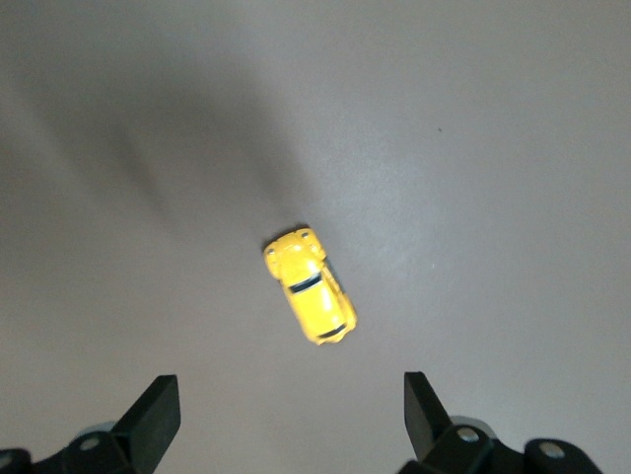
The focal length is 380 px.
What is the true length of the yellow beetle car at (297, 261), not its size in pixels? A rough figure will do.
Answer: 10 centimeters.
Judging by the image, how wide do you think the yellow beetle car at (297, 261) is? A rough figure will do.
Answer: 4 centimeters.
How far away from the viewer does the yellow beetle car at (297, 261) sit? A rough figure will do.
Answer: 30 centimeters.
